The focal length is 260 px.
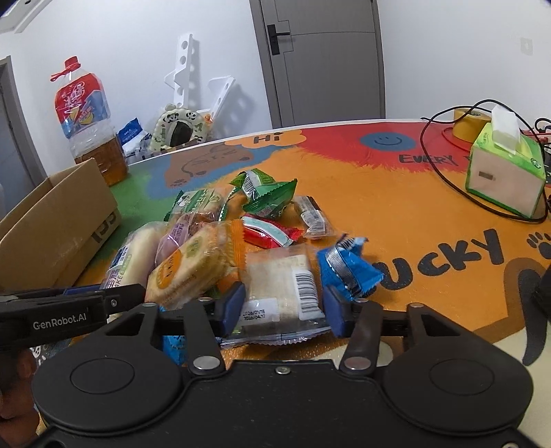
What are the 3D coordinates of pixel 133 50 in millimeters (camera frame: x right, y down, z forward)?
(-1139, -1349, 1360)

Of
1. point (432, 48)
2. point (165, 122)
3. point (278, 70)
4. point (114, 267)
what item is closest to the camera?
point (114, 267)

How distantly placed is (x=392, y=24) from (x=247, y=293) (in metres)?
1.79

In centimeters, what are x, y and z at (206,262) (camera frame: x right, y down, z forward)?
(-4.5, 2.1, 14.8)

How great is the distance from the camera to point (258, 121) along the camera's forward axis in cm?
181.3

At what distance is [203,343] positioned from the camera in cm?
6.6

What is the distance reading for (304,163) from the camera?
1.157ft

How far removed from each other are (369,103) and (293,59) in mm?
649

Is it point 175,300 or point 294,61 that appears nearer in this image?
point 175,300

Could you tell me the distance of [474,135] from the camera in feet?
1.13

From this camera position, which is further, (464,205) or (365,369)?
(464,205)

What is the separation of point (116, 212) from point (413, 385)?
35.6cm

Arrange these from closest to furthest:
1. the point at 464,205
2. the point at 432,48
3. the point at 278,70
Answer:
1. the point at 464,205
2. the point at 432,48
3. the point at 278,70

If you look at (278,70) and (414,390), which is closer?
(414,390)

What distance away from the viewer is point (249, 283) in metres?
0.14

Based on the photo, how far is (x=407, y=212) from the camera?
0.24m

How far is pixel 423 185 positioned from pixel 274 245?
19.1 centimetres

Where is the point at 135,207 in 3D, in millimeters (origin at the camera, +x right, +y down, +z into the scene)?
(-220, -30, 339)

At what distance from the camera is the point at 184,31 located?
4.377 feet

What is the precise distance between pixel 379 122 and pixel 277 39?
146.2 centimetres

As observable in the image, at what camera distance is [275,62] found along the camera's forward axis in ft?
5.02

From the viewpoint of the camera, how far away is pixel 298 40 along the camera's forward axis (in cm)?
143.2

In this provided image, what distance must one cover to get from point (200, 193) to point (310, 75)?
169.7 centimetres
